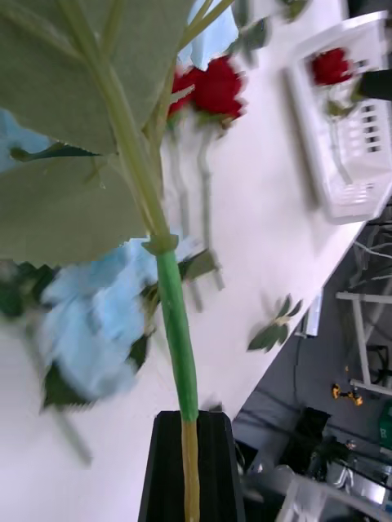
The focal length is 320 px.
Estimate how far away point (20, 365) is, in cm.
28.3
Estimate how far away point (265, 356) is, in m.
0.58
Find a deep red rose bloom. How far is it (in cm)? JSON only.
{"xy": [220, 87], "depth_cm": 39.4}
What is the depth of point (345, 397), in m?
2.95
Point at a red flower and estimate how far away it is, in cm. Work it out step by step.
Pixel: (334, 66)
Endpoints: (314, 73), (349, 61)
Size in pixels = sqrt((349 - 314)**2 + (73 - 61)**2) = 37 px
True size ~ 7.2 cm
Distance = focal length * true size / size in pixels = 320 * 7.2 / 37 = 62.3 cm
